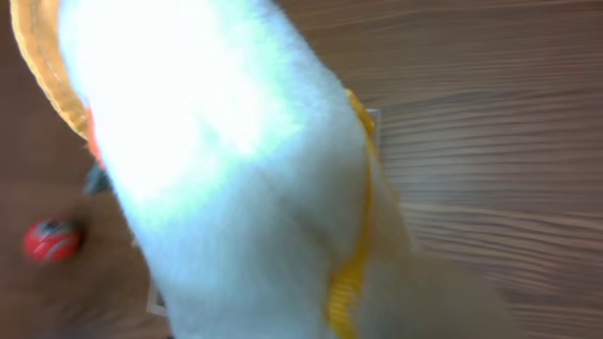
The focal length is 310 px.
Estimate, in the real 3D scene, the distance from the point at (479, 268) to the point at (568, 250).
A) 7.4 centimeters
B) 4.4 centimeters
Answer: A
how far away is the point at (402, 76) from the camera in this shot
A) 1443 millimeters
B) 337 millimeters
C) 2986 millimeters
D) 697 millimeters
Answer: B
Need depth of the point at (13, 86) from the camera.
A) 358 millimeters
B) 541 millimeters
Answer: B
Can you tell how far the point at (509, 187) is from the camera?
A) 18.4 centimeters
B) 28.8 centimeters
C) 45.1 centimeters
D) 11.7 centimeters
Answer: B
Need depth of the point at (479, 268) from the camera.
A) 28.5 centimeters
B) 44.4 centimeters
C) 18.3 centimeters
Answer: A
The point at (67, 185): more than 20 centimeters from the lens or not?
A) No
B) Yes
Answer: B
